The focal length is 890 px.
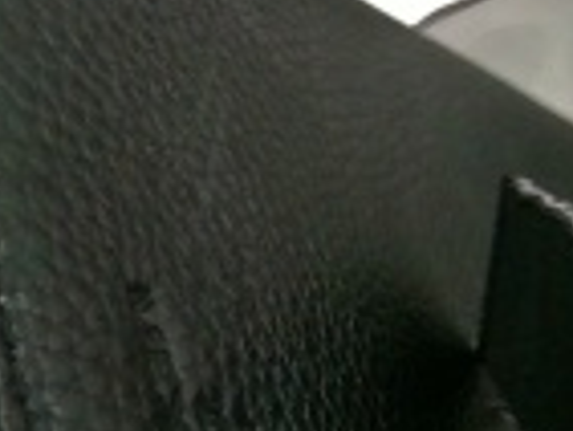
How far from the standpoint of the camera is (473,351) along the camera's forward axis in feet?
0.420

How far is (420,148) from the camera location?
0.480 feet

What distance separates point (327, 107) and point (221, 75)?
0.025m

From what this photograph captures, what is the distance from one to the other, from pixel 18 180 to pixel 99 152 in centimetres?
1.1

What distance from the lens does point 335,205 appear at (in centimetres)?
11.4

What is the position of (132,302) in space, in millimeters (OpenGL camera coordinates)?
(-14, -8, -79)

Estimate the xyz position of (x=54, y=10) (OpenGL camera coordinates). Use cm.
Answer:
(-2.3, 2.0, -8.8)

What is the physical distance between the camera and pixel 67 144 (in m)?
0.081

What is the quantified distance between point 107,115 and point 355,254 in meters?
0.039

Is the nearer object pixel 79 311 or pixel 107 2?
pixel 79 311

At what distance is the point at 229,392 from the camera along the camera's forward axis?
8.3 cm

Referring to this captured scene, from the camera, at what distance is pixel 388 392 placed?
0.102 m

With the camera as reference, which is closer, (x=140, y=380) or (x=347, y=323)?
(x=140, y=380)

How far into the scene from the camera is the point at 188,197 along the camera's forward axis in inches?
3.59

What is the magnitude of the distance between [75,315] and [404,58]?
0.329ft

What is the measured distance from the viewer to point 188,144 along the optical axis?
3.72 inches

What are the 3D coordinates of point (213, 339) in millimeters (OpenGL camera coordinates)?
(-7, -12, -85)

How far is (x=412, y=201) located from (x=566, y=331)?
0.120 feet

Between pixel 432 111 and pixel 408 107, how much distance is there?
0.40 inches

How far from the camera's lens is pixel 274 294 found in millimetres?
95
